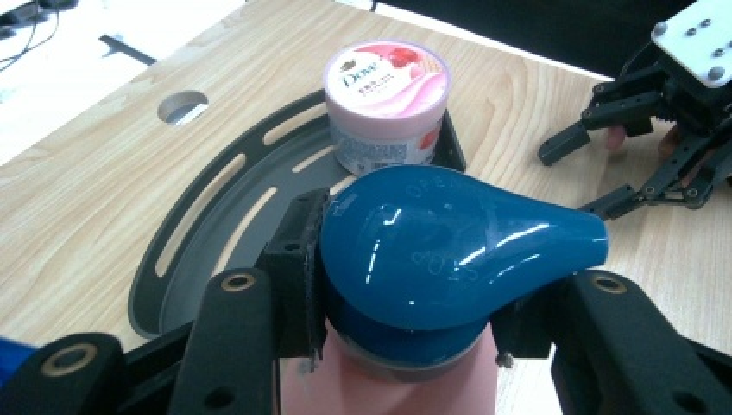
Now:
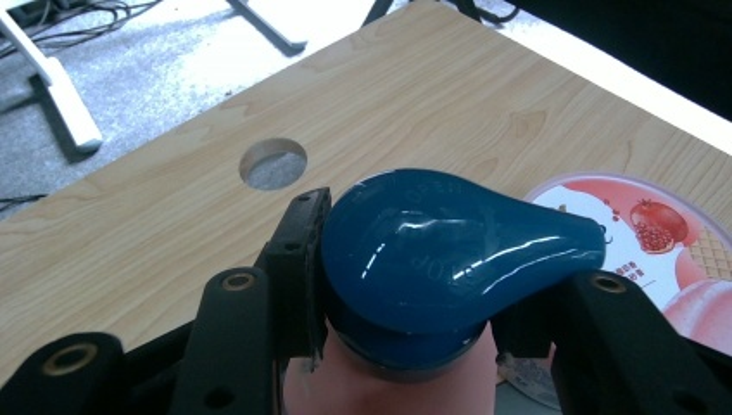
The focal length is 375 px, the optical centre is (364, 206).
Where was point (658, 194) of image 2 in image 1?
[403, 44]
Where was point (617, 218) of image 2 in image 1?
[381, 58]
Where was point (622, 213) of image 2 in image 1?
[384, 55]
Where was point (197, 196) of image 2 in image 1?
[130, 137]
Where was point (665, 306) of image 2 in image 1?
[404, 86]
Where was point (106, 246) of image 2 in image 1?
[67, 180]
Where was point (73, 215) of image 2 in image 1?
[31, 169]
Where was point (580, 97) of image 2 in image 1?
[388, 28]
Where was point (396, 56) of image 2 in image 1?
[258, 26]
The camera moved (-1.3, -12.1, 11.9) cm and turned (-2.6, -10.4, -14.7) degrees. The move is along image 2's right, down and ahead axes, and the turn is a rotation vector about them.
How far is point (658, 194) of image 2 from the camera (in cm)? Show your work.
Match in image 1: (403, 44)
Lens distortion: small
Without the rotation = (403, 44) rotated by (2.6, 10.4, 14.7) degrees = (520, 41)
Disparity in y = 41 − 194 = -153 px
Pixels from centre = 41 − 206 = -165 px
Depth = (focal length × move down − pixels from centre × move ahead) ÷ disparity = (375 × (-12.1) − (-165) × 11.9) ÷ (-153) = (-4537.5 − (-1963.5)) ÷ (-153) = -2574 ÷ (-153) = 16.8 cm
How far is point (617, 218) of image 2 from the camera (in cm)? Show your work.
Match in image 1: (381, 58)
Lens distortion: small
Without the rotation = (381, 58) rotated by (2.6, 10.4, 14.7) degrees = (493, 51)
Disparity in y = 51 − 218 = -167 px
Pixels from centre = 51 − 206 = -155 px
Depth = (focal length × move down − pixels from centre × move ahead) ÷ disparity = (375 × (-12.1) − (-155) × 11.9) ÷ (-167) = (-4537.5 − (-1844.5)) ÷ (-167) = -2693 ÷ (-167) = 16.1 cm
